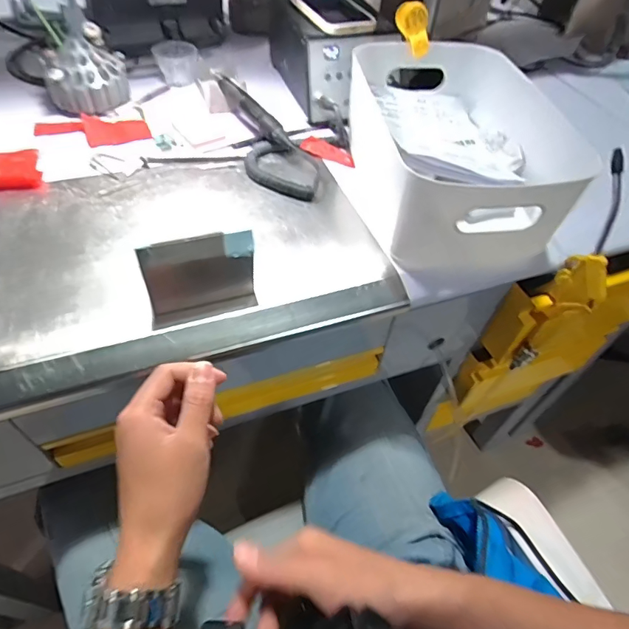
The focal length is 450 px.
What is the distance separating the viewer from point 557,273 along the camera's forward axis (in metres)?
0.540

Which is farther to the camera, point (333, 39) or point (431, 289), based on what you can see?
point (333, 39)

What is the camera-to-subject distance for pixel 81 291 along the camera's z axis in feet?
1.439

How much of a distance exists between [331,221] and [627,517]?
123.2 cm

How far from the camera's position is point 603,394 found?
150.1cm

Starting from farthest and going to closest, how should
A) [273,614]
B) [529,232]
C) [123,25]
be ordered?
[123,25]
[529,232]
[273,614]

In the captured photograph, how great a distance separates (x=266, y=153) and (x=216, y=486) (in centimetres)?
79.1

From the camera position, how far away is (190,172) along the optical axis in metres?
0.576

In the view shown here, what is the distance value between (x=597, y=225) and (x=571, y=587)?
380 millimetres

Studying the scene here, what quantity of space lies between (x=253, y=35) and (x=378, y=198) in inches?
23.12

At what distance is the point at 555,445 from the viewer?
1.290 metres

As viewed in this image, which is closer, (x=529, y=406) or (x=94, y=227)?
(x=94, y=227)

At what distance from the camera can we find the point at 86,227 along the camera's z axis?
49.7 centimetres

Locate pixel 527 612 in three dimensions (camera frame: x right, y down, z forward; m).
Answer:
(0.143, 0.200, 0.303)

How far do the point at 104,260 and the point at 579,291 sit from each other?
0.520m

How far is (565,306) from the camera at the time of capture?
0.534 m

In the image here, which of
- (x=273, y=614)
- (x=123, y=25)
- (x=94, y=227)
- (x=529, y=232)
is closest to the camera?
(x=273, y=614)

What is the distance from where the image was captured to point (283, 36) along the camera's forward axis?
0.681m

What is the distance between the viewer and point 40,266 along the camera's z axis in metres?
0.455

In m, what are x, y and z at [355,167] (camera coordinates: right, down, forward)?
(0.053, -0.189, 0.583)

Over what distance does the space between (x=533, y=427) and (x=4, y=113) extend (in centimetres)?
138.7

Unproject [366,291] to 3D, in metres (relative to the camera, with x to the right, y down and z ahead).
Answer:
(0.054, -0.023, 0.465)

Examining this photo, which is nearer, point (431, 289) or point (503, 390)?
point (431, 289)
